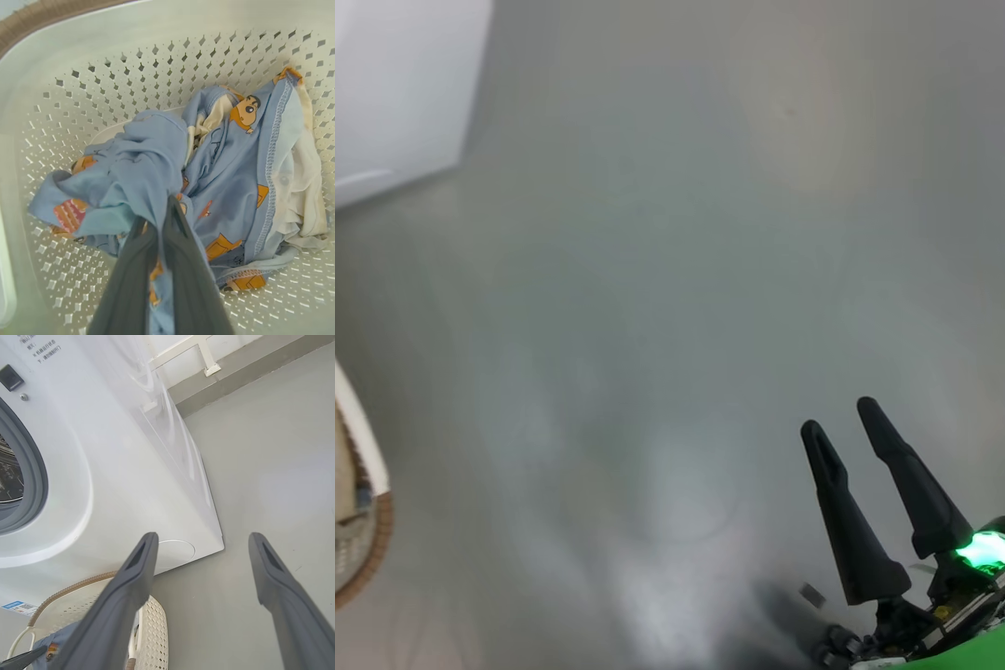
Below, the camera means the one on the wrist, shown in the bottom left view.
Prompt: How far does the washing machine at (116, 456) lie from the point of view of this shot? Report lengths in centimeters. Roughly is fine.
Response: 30 centimeters

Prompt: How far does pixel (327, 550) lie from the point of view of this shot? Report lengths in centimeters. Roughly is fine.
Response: 36 centimeters

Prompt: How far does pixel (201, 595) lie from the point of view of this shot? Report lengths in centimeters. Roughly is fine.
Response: 45 centimeters

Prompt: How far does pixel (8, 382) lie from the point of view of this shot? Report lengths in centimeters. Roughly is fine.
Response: 26 centimeters

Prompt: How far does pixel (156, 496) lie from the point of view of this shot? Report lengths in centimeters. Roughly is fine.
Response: 35 centimeters

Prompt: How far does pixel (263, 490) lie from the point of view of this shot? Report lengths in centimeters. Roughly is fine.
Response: 52 centimeters

